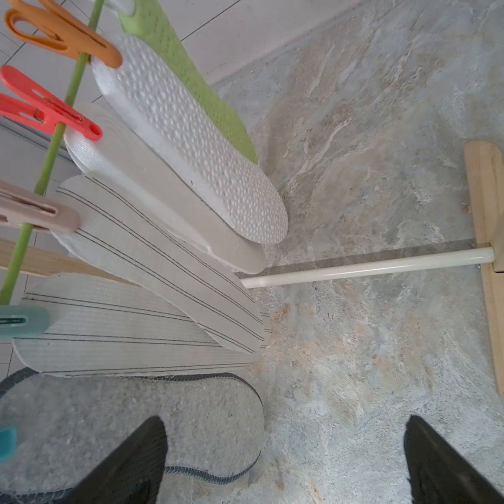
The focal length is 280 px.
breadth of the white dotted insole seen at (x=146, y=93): 5.0 centimeters
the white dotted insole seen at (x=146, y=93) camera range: 18.9 centimeters
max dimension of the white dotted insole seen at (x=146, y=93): 20.2 centimeters
